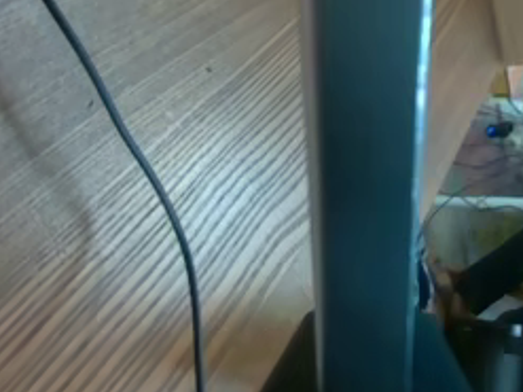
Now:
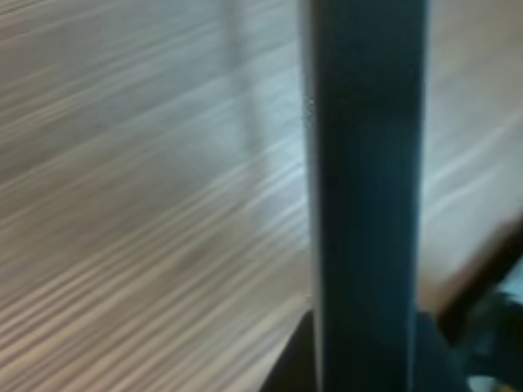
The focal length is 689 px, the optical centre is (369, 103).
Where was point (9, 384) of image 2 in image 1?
out of view
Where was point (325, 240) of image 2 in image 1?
on the gripper
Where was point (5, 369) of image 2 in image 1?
out of view
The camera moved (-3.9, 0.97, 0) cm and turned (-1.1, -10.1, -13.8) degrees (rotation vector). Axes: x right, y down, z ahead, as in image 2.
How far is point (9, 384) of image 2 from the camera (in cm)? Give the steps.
In image 1: out of view, so can't triangulate
Depth by eye ≈ 25.8 cm
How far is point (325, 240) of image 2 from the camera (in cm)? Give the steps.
In image 1: it moves with the camera, so can't triangulate
Depth by eye ≈ 5.7 cm
